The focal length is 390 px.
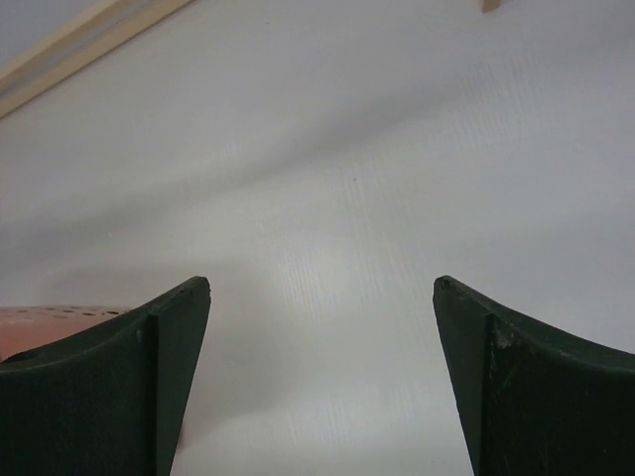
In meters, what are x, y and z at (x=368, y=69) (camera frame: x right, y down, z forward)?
(0.035, -0.136, 0.305)

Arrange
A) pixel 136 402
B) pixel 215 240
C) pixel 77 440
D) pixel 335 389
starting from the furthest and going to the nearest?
pixel 215 240 > pixel 335 389 > pixel 136 402 > pixel 77 440

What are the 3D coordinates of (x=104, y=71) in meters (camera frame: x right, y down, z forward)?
(-0.233, -0.181, 0.408)

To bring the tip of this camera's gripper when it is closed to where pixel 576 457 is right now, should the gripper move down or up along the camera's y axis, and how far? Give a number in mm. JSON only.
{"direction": "down", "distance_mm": 23}

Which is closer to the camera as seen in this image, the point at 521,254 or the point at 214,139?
the point at 521,254

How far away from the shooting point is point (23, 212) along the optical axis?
0.453 meters

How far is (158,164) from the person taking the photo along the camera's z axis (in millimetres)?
379

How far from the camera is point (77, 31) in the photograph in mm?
372

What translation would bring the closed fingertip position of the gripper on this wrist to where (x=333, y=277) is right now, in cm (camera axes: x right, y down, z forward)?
(0.9, 1.1, 16.4)

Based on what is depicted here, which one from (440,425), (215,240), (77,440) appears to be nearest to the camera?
(77,440)

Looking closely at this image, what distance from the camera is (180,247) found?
14.52 inches

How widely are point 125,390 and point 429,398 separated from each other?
24.7 cm

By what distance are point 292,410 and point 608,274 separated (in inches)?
9.98

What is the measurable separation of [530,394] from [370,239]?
0.225 metres

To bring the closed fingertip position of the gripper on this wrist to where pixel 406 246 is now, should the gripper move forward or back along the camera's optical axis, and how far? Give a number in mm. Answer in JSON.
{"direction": "forward", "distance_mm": 143}

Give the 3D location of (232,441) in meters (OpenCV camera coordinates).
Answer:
(-0.082, 0.178, 0.346)

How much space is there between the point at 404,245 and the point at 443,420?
13.1cm

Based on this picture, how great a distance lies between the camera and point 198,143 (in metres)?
0.362

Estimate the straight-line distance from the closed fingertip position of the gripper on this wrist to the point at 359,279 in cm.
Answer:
15.9

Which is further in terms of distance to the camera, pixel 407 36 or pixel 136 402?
pixel 407 36

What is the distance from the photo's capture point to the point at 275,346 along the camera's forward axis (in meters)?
0.331

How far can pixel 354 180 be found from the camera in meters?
0.308

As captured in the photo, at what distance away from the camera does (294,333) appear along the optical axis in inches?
12.80

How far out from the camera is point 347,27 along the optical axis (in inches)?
12.26

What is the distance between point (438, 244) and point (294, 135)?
0.148 meters

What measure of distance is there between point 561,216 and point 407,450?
7.91 inches
